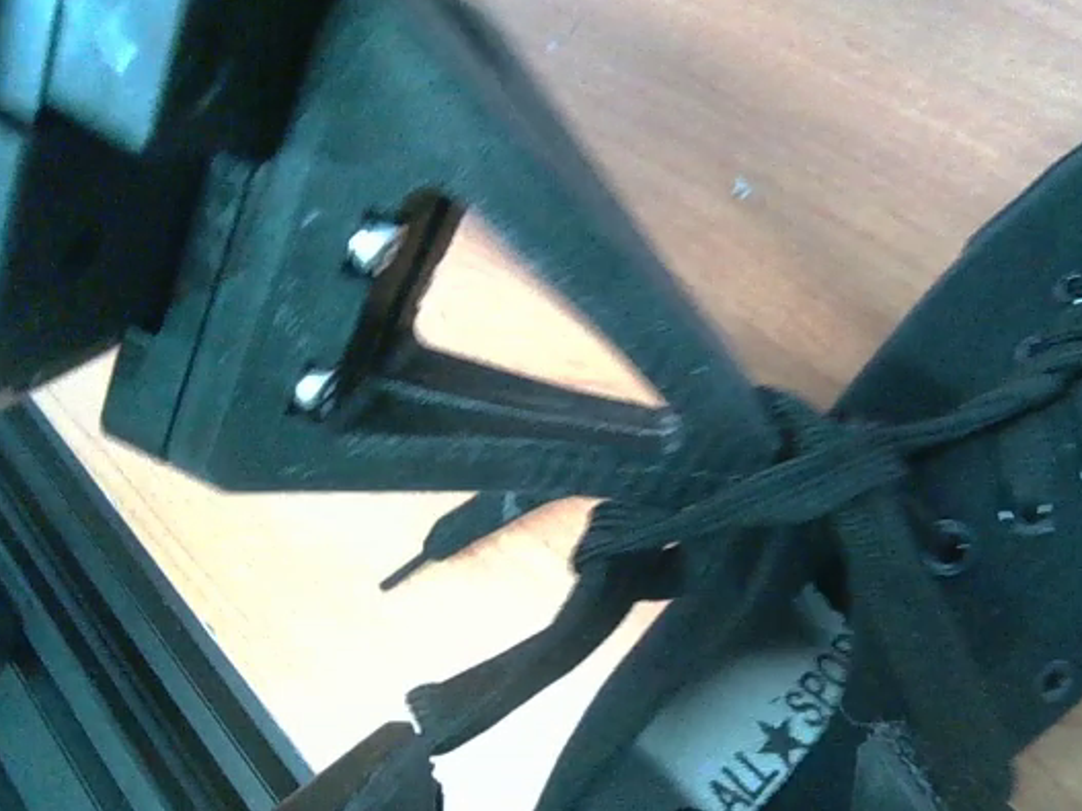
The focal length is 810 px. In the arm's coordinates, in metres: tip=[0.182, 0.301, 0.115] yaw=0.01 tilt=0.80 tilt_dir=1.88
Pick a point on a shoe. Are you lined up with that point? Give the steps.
Shoe: at (1054, 460)
Spot straight below the gripper: (751, 755)
Offset right in the picture ≈ 0.057 m
Offset up in the picture ≈ 0.048 m
Picture right, in the arm's axes = (cos(yaw), sin(yaw)) = (cos(0.01), sin(0.01)) = (1.000, 0.010)
Picture up, in the arm's axes = (-sin(yaw), cos(yaw)) = (-0.010, 1.000)
Move = offset right * picture right + offset up * picture up = 0.057 * (1.000, 0.010) + 0.048 * (-0.010, 1.000) = (0.057, 0.049) m
Target = tip + move = (0.182, 0.301) + (0.057, 0.049) = (0.239, 0.350) m
Length of the move = sqrt(0.057^2 + 0.049^2) = 0.075 m
Lined up (within 0.02 m)? 0.075 >= 0.02, so no
